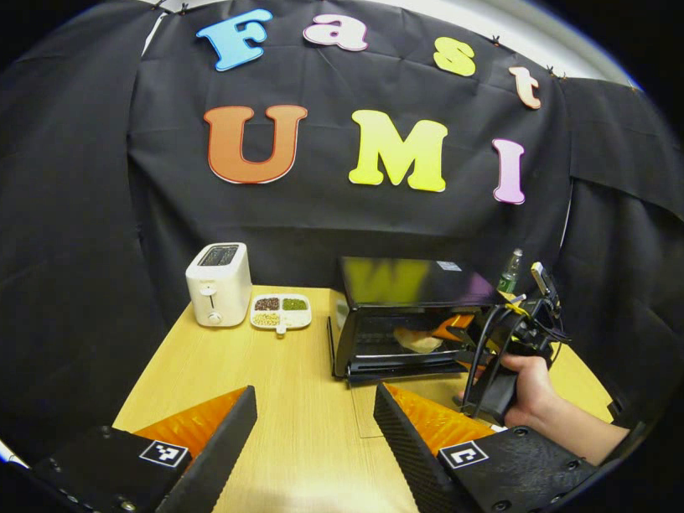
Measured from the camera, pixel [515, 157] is 80.3 centimeters away.
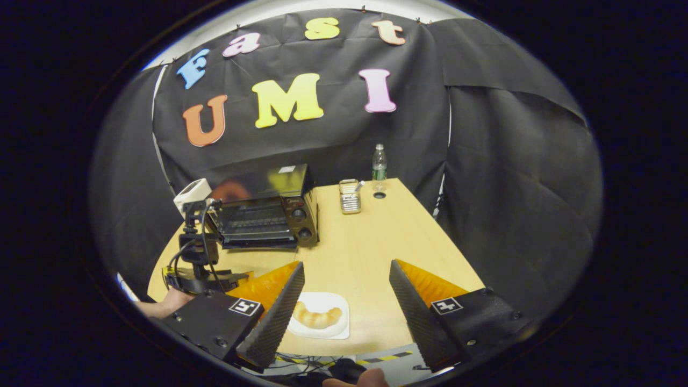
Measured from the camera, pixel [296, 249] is 48.5 centimeters away.
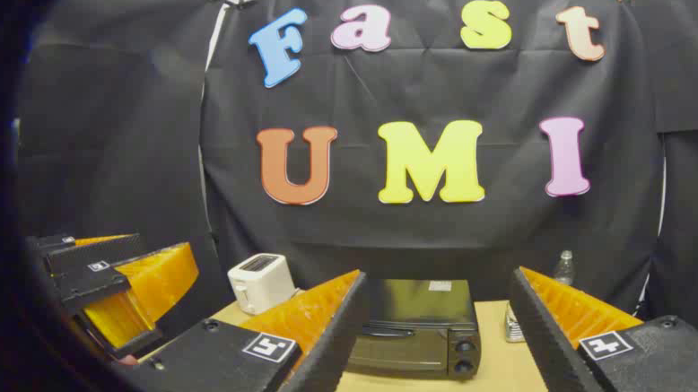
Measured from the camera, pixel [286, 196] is 101.3 centimeters away.
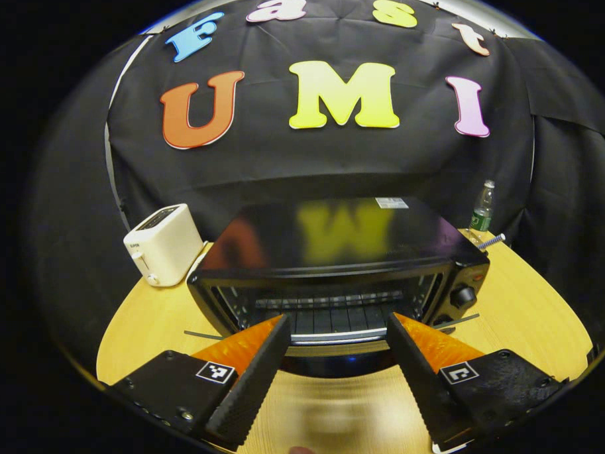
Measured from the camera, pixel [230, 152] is 58.2 centimeters away.
